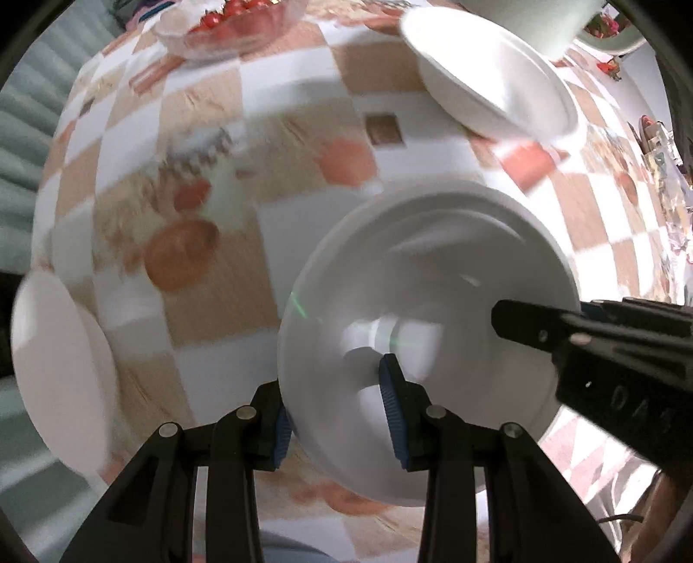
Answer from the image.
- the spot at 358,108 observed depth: 13.3 cm
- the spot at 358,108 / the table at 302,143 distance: 4.3 cm
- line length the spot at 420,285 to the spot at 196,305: 11.9 cm
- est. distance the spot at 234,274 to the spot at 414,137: 13.0 cm
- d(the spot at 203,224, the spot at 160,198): 4.1 cm
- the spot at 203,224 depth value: 13.0 cm
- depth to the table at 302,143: 13.2 cm
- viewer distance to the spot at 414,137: 13.4 cm
